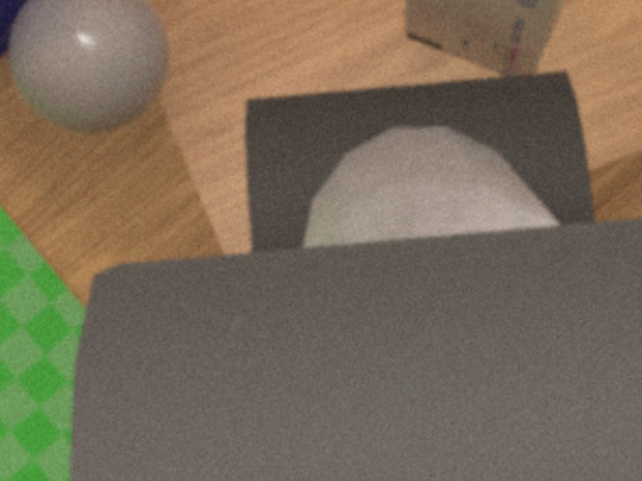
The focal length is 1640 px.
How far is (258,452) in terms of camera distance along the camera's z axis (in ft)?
0.683

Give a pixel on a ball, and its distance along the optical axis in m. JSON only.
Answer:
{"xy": [89, 54], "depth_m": 0.693}

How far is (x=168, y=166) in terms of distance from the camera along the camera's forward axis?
0.755m

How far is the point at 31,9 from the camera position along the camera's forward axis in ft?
2.317

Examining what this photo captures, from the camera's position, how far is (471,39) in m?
0.720

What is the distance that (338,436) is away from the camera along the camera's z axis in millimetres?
209
